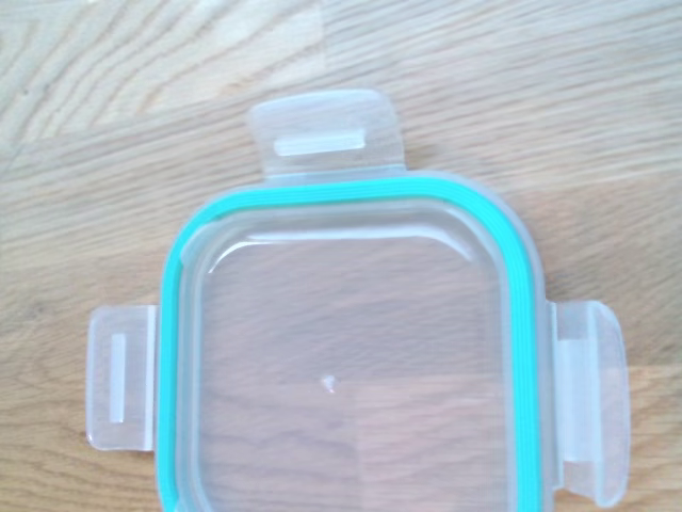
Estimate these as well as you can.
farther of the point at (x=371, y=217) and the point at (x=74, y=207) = the point at (x=74, y=207)
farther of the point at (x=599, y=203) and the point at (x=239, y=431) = the point at (x=239, y=431)
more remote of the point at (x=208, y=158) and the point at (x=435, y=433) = the point at (x=208, y=158)
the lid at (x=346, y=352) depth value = 20.3 cm
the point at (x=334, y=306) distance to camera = 20.6 cm
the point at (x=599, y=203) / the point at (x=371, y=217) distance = 6.6 cm
